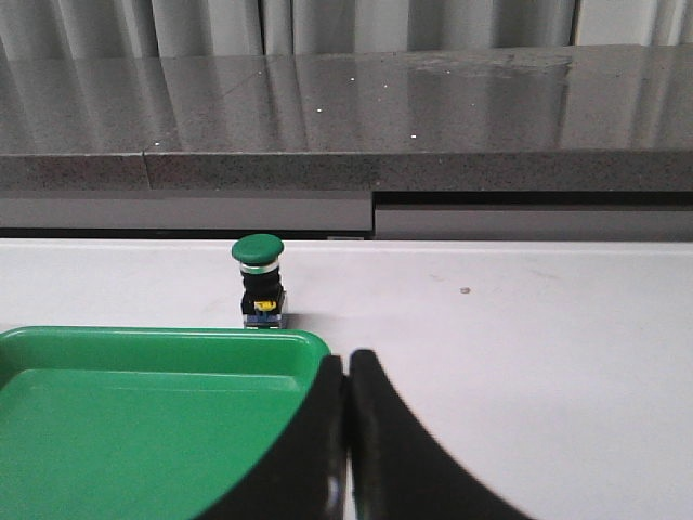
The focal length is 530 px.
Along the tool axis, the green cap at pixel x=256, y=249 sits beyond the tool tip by 10.4 inches.
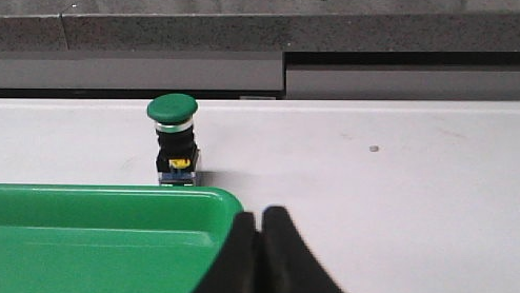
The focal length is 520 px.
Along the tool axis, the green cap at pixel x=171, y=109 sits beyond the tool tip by 10.4 inches.
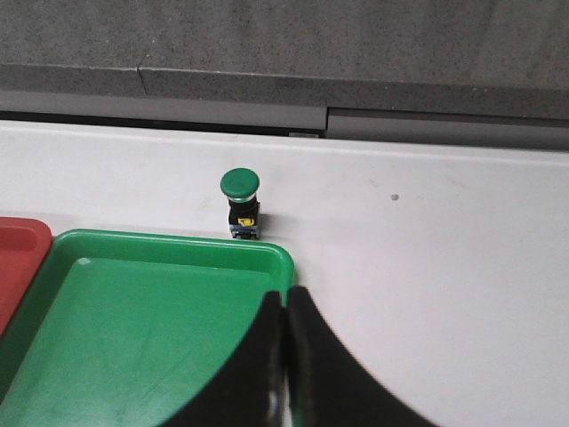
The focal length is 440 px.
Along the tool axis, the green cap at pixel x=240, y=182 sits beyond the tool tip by 12.0 inches.
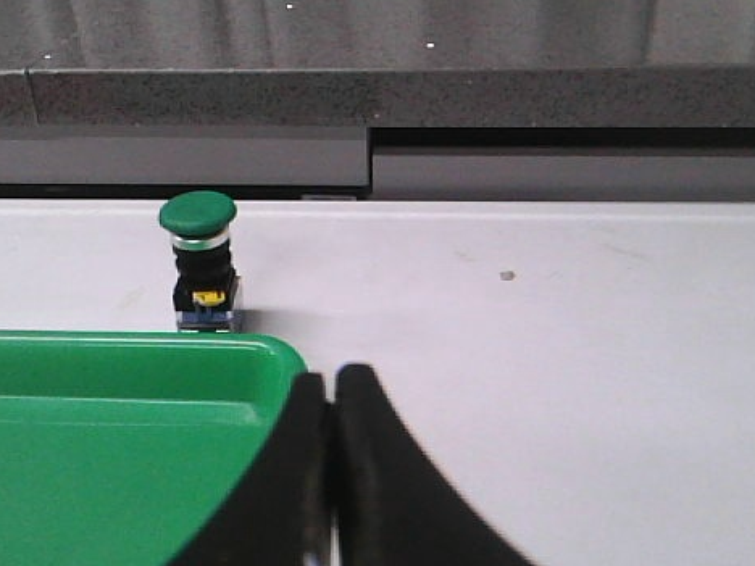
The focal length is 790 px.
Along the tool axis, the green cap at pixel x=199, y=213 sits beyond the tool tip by 10.5 inches.
